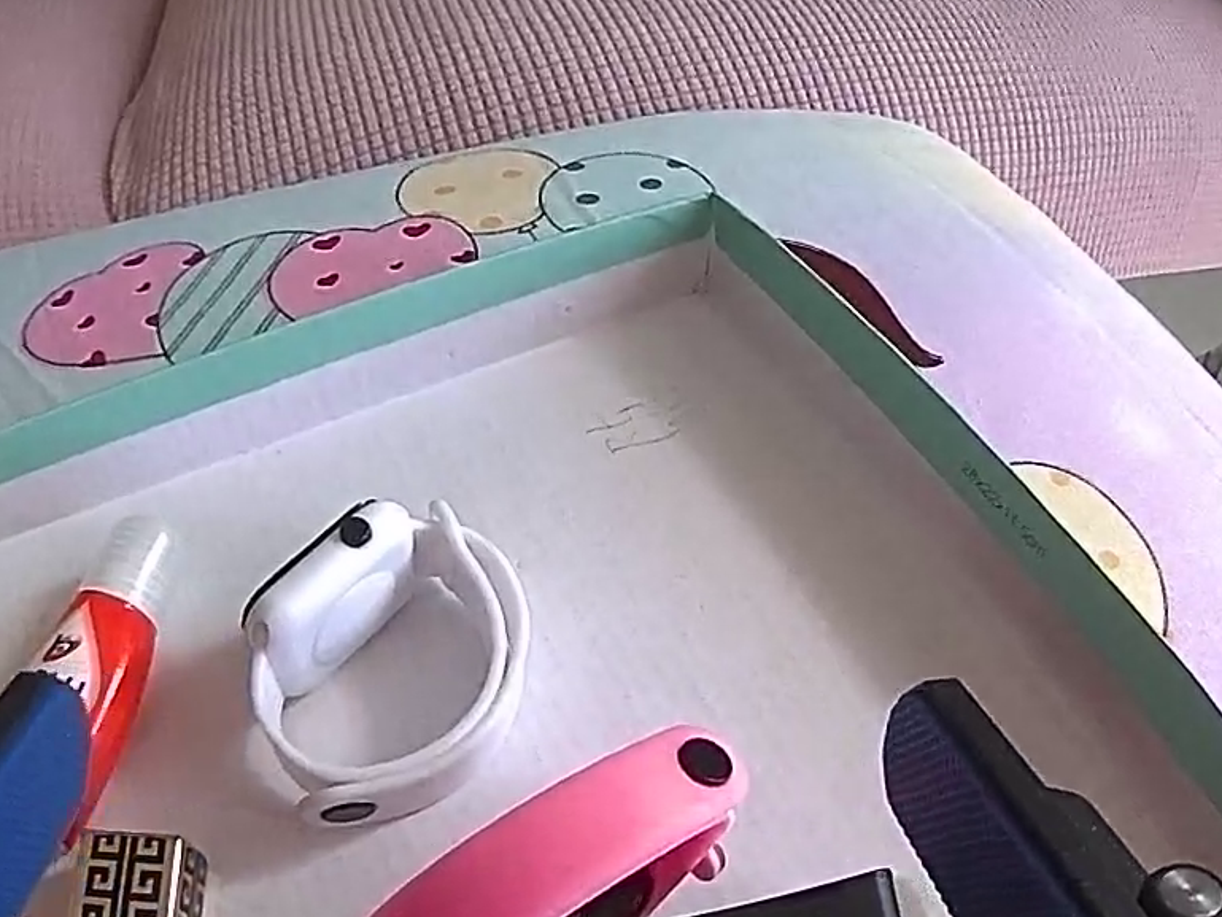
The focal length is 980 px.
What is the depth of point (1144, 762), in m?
0.146
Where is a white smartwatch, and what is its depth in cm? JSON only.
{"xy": [367, 564], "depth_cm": 17.4}
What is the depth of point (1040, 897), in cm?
7.1
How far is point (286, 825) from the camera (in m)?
0.168
